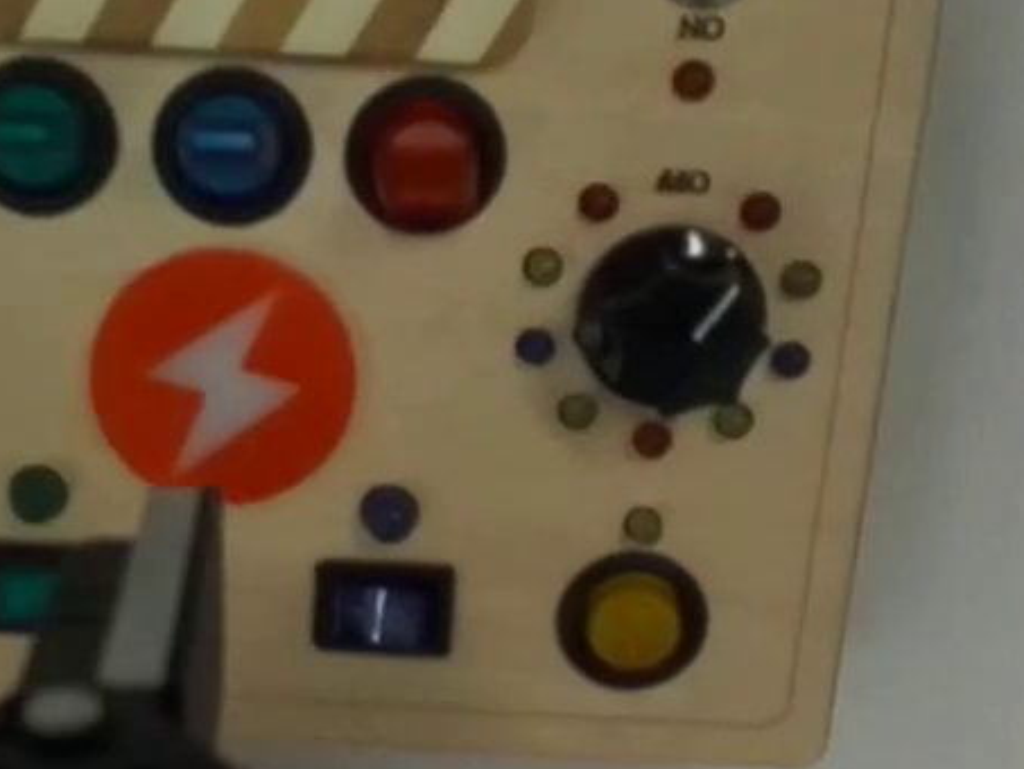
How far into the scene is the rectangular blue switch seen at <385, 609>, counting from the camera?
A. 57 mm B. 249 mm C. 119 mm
B
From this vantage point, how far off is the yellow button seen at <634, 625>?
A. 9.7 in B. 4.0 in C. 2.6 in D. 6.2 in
A
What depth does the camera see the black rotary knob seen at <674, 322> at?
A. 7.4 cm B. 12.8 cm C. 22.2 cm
C
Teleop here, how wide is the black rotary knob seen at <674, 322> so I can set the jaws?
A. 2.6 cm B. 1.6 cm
A
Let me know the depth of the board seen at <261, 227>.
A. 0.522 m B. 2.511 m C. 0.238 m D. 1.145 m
C
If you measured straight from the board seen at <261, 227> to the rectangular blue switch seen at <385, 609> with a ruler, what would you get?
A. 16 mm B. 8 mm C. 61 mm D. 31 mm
C
